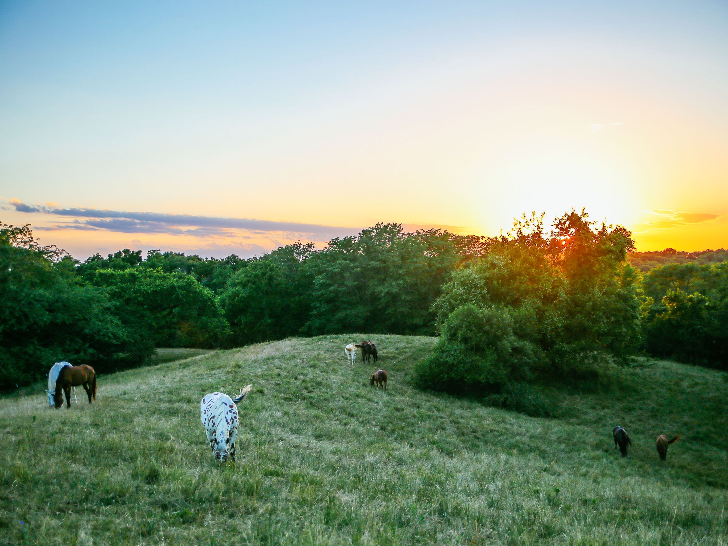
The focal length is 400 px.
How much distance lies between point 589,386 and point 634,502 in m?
22.6

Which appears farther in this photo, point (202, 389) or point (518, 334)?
point (518, 334)

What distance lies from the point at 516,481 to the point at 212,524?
7.06 metres

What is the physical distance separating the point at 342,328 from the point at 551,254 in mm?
27703

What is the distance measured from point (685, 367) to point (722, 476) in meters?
24.7

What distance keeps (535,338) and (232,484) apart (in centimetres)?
2457

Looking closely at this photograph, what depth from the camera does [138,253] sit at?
74.4 meters

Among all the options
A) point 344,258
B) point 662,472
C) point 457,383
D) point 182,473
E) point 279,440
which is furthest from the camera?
point 344,258

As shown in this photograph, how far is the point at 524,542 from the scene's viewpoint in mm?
5331

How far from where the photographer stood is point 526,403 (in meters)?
22.3

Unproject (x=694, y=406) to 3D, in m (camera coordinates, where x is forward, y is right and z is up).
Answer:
(25.16, 21.34, -8.64)

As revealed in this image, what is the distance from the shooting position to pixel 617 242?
93.5ft

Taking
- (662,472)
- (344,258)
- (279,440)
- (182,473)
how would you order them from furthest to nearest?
(344,258), (662,472), (279,440), (182,473)

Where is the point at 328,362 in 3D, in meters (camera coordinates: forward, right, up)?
(25.17, -2.20, -5.66)

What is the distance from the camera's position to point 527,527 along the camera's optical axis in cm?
593

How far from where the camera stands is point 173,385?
17.5m

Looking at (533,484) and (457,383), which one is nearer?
(533,484)

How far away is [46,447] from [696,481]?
20188 millimetres

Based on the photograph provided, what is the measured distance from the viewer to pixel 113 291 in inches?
1577

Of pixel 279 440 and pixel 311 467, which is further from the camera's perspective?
pixel 279 440

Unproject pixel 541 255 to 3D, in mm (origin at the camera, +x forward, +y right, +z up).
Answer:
(29106, 13169, 1280)

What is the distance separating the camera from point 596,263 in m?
28.4

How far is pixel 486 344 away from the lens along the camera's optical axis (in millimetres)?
23861
